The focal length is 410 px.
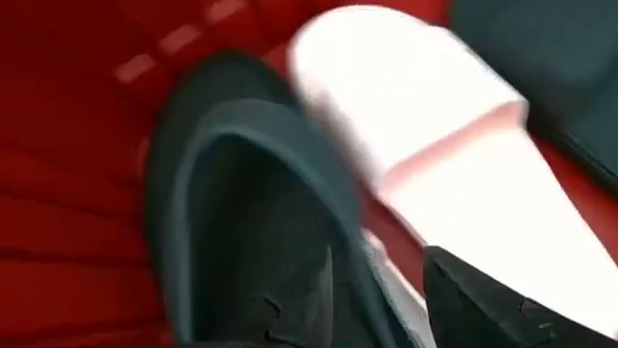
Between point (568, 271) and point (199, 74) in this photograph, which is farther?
point (199, 74)

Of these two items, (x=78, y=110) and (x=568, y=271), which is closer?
(x=568, y=271)

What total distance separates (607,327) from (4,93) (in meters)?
0.307

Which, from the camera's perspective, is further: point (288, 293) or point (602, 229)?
point (602, 229)

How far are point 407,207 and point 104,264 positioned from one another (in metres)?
0.155

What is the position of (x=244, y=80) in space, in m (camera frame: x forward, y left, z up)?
(0.244, 0.037, 0.055)

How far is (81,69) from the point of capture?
22.3 cm

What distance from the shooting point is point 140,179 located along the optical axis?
0.287 m

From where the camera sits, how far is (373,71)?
0.227m

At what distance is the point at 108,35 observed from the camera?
8.54 inches

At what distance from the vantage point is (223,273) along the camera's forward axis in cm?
18.8

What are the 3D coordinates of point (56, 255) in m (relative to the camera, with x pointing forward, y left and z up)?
(0.167, 0.100, -0.033)

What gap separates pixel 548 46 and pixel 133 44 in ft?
0.739

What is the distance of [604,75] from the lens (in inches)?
7.71

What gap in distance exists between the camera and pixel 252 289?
192 mm

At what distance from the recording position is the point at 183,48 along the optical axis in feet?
0.819

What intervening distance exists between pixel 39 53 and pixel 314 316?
199mm
